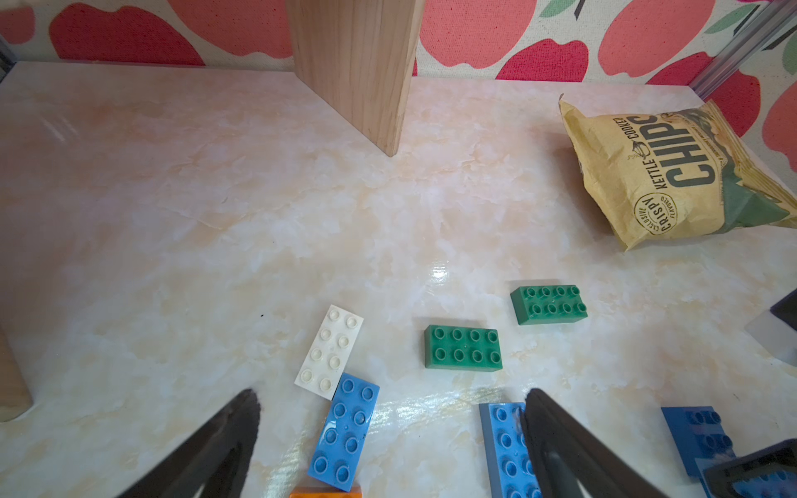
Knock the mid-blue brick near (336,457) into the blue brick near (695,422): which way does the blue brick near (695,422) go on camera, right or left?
Right.

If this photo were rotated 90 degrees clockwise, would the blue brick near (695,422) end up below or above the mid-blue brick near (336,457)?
Below.

